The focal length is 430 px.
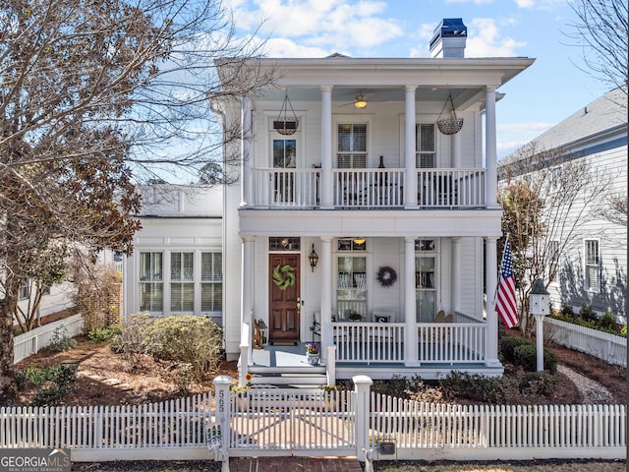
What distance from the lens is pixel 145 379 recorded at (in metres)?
9.94

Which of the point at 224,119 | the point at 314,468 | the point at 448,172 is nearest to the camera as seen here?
the point at 314,468

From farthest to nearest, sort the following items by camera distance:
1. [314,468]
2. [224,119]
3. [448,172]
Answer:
[448,172]
[224,119]
[314,468]

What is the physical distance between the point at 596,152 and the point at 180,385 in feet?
53.5

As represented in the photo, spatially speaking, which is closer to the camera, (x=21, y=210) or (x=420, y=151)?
(x=21, y=210)

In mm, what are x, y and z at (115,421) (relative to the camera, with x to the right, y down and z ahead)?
(-3456, 3217, 7438)

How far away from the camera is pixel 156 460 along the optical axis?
22.3 feet

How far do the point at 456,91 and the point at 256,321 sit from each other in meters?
7.85

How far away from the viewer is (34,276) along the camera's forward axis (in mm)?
10852

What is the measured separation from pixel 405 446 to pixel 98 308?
39.2 ft

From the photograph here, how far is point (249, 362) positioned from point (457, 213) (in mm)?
5818

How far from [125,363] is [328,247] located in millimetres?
5974

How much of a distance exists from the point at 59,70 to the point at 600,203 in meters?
16.8

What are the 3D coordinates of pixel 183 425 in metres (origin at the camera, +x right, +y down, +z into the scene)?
(-2.12, 3.06, 6.92)

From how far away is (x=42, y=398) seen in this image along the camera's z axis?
24.9ft

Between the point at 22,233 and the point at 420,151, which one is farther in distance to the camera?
the point at 420,151

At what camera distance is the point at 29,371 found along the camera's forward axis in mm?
9453

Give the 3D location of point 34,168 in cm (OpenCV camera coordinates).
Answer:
(-499, -120, 765)

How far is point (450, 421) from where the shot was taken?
23.0ft

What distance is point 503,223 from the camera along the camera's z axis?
16.1m

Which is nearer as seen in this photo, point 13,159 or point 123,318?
point 13,159

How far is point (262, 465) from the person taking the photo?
22.0ft

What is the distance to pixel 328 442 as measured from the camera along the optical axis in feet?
23.3
